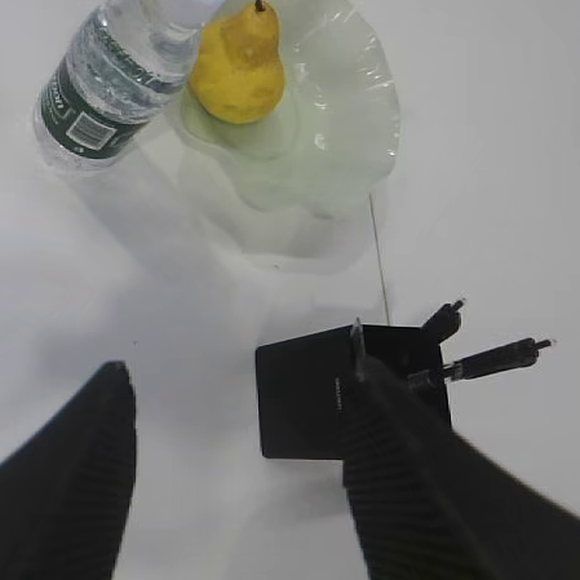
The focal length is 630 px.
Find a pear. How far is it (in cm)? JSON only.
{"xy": [237, 82], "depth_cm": 44.1}
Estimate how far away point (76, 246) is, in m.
0.403
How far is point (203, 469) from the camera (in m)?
0.405
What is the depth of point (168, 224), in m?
0.443
